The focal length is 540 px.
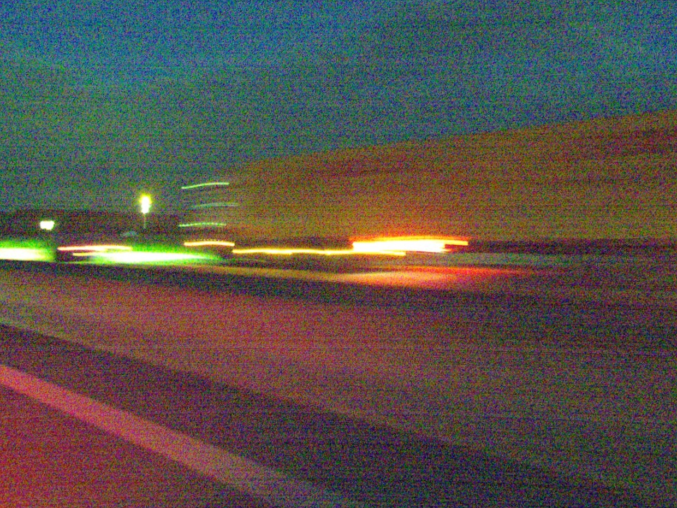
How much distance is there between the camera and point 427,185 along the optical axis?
16.5 meters

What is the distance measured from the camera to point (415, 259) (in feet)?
55.7

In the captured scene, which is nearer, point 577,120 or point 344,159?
point 577,120

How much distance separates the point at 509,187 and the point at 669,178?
507 cm

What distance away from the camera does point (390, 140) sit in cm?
1727

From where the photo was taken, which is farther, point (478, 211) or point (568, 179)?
point (478, 211)

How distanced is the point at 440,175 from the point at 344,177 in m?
3.33

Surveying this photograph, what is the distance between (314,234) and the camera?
62.1ft

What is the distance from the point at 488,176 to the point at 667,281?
16.6 feet

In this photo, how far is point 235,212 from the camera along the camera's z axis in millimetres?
21093

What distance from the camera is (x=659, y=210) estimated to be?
13297 mm

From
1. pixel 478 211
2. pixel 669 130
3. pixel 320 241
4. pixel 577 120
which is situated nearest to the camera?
pixel 669 130

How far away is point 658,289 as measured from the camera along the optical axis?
1401cm

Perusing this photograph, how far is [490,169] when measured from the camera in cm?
1649

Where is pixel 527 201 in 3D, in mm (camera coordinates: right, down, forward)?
(4883, -1348, 14903)

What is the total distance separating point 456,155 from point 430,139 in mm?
977

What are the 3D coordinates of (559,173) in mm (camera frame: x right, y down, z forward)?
(5520, -1974, 14393)

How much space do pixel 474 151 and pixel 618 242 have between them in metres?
4.16

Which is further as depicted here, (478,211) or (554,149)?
(478,211)

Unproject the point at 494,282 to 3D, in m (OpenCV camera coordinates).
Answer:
(4.22, 0.74, 15.62)

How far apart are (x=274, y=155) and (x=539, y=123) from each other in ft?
29.8

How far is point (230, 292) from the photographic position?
8127 mm

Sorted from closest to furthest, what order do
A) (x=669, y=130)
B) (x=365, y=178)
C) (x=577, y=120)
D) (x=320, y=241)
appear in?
(x=669, y=130) → (x=577, y=120) → (x=365, y=178) → (x=320, y=241)
